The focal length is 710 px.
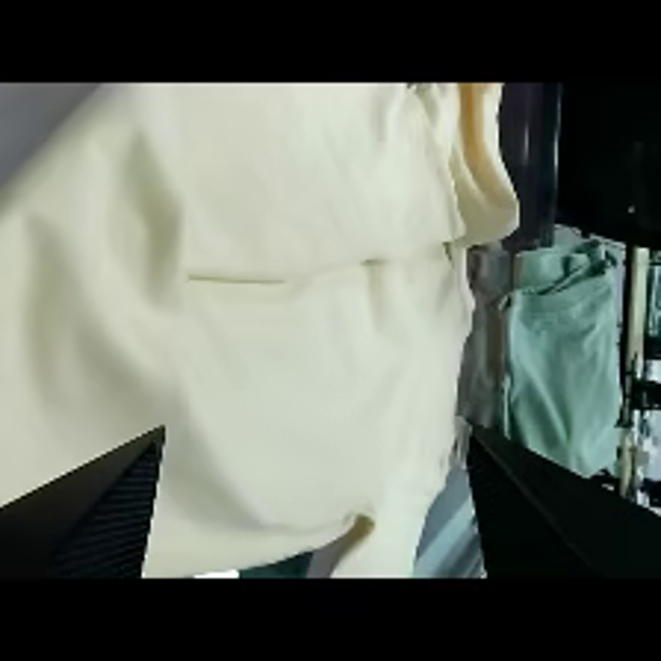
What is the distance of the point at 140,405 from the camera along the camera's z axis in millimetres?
307

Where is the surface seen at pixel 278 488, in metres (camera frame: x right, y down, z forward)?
(-0.018, 0.090, 0.434)

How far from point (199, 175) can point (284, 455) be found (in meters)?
0.189

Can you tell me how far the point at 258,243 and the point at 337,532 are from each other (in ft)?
0.772

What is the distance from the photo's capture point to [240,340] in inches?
15.35

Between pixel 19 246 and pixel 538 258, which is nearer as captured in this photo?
pixel 19 246

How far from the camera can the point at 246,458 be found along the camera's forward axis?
0.398 m

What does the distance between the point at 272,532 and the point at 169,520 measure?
0.100 metres

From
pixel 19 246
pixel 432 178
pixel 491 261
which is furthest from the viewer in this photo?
pixel 491 261

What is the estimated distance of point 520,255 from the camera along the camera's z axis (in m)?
0.938

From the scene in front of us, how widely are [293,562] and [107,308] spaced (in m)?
0.256

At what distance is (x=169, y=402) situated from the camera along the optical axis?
322mm

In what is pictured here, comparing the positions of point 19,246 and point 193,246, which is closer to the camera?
point 19,246

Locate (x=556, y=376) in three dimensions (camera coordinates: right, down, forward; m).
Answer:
(0.334, 0.046, 0.955)

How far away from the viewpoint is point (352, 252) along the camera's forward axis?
496 millimetres

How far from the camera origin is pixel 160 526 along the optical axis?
343mm

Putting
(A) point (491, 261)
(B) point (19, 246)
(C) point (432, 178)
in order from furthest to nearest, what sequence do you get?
(A) point (491, 261), (C) point (432, 178), (B) point (19, 246)

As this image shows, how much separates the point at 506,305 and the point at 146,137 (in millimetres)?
690

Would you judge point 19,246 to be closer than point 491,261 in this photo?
Yes

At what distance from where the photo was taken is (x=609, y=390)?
985 millimetres

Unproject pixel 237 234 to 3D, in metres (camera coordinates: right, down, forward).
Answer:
(-0.037, -0.057, 0.374)

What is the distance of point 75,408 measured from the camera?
0.922 feet

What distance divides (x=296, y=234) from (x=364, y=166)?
0.102 m
